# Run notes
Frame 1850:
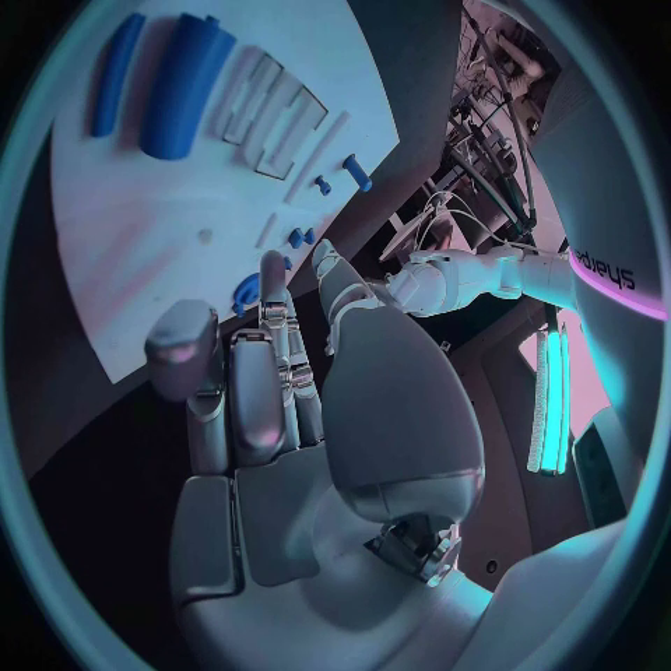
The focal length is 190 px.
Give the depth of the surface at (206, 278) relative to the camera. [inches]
8.1 inches
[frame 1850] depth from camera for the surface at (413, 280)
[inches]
13.2 inches
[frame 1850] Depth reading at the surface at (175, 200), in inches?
4.0 inches
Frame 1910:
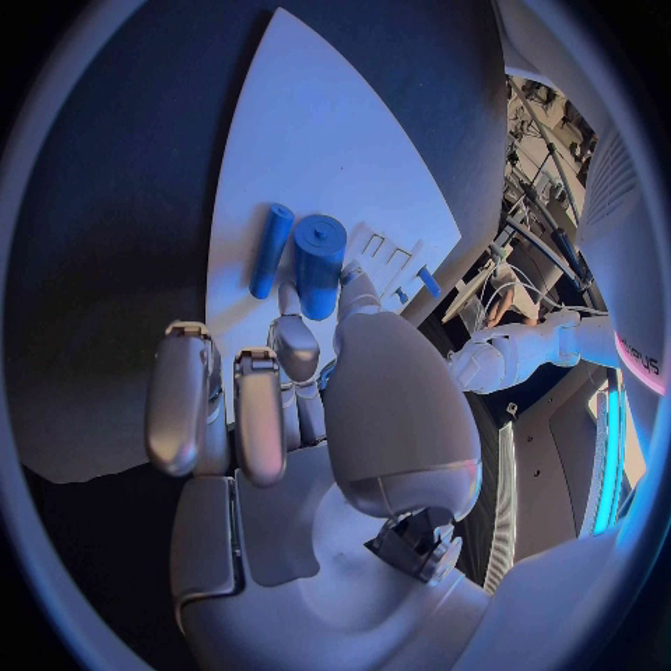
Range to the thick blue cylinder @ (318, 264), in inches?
4.4 inches
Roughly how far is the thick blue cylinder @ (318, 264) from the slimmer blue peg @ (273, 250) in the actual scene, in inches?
1.1 inches
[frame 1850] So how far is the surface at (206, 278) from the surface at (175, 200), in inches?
4.4 inches
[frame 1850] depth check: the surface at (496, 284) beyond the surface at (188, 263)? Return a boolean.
True
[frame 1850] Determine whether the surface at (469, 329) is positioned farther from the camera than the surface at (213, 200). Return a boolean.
True
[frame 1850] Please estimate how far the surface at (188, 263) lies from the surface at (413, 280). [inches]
14.0 inches
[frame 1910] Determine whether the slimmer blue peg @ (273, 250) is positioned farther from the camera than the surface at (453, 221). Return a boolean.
False
